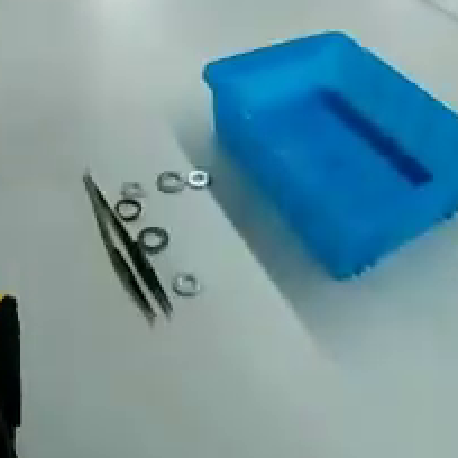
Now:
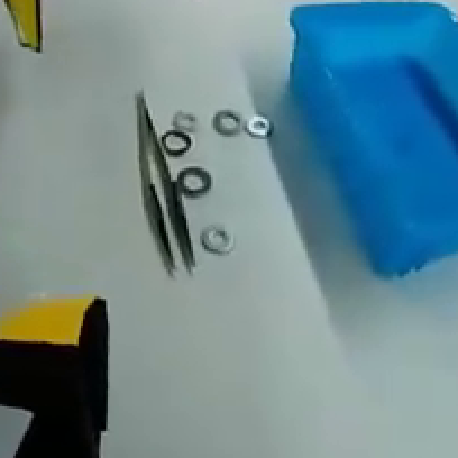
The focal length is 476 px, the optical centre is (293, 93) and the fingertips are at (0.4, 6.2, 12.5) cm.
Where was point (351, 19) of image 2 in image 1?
[259, 63]
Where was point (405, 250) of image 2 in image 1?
[354, 252]
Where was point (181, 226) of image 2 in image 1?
[151, 279]
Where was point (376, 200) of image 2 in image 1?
[317, 215]
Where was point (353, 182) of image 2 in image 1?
[292, 205]
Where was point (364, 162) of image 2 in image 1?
[298, 184]
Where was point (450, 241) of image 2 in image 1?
[394, 234]
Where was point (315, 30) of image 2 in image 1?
[228, 80]
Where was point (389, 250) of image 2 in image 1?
[340, 255]
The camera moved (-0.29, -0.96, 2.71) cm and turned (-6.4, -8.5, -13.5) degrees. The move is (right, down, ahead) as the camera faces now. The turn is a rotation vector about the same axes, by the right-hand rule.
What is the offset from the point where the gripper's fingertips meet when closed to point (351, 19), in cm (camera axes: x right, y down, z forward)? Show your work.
In image 1: (259, 63)
Lens distortion: small
Without the rotation = (259, 63) rotated by (6.4, 8.5, 13.5) degrees = (344, 10)
Shift in y = 10 - 19 = -9 px, too small to triangulate
Estimated depth ≈ 30.9 cm
Right of the camera = (x - centre x) × depth / focal length = (351 - 293) × 30.9 / 476 = 3.8 cm
Down from the camera = (y - centre y) × depth / focal length = (19 - 93) × 30.9 / 476 = -4.8 cm
From the fingertips = (right, down, depth) - fingertips = (3.8, -4.8, 30.9) - (0.4, 6.2, 12.5) = (3.4, -11.0, 18.4) cm
Between the fingers? no
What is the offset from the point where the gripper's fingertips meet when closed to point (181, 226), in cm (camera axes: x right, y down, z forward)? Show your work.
In image 1: (151, 279)
Lens distortion: too large to triangulate
Estimated depth ≈ 22.8 cm
Right of the camera ≈ -5.6 cm
Down from the camera ≈ 6.7 cm
From the fingertips = (right, down, depth) - fingertips = (-5.6, 6.7, 22.8) - (0.4, 6.2, 12.5) = (-6.0, 0.5, 10.3) cm
Between the fingers? no
